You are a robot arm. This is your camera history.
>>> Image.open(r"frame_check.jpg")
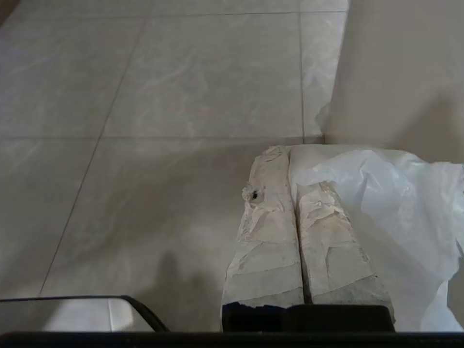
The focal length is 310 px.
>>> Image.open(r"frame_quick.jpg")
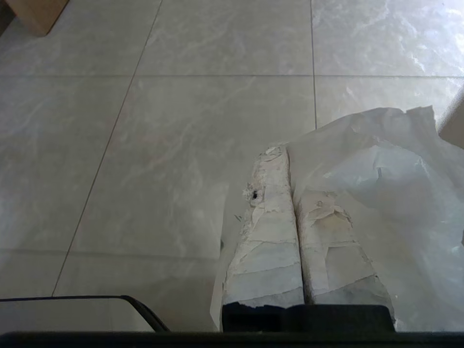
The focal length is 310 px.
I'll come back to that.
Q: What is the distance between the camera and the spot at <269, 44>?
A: 110.5 cm
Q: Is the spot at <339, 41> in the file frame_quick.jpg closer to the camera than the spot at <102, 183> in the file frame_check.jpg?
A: No
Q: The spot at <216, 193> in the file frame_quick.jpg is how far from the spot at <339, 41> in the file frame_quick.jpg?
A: 71.1 cm
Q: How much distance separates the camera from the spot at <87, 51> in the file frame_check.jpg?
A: 120.9 cm
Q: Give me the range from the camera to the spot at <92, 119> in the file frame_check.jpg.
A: 102.0 cm
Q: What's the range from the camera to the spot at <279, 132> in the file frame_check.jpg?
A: 90.8 cm
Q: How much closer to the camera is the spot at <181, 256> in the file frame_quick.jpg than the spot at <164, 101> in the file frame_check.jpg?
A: 27.7 cm
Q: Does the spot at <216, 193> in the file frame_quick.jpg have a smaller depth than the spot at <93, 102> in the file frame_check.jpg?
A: Yes
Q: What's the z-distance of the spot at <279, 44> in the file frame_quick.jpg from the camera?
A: 109.9 cm
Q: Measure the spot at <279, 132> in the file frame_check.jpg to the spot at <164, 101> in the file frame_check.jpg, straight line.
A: 39.0 cm
